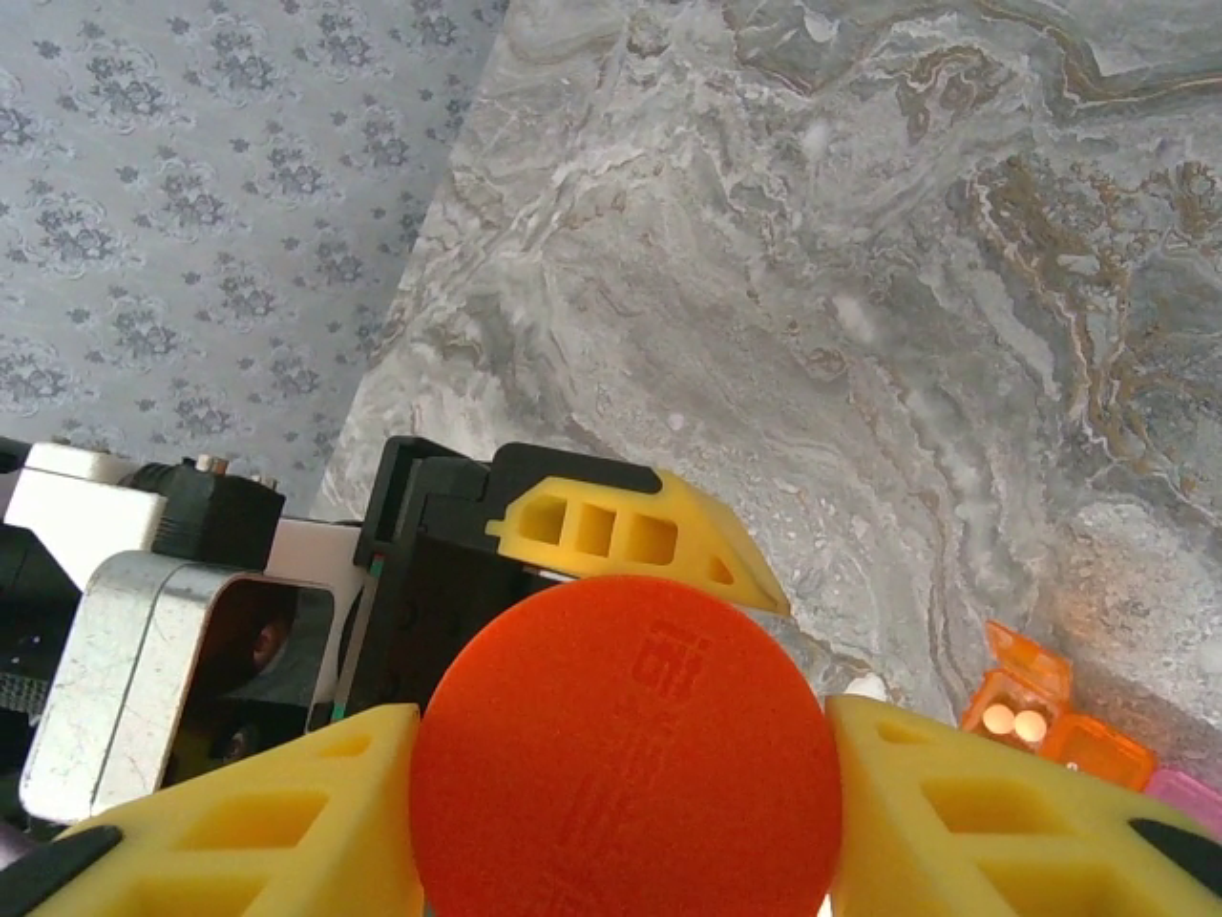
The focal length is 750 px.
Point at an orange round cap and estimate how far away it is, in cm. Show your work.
Pixel: (625, 753)
Edges: (415, 746), (833, 746)
Size in the image = 833 − 415 = 418 px
Real size ≈ 4.6 cm
Depth = focal length × real size ÷ size in the image = 750 × 4.6 ÷ 418 = 8.3 cm
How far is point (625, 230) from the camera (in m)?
0.49
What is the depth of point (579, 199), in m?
0.53
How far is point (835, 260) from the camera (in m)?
0.38
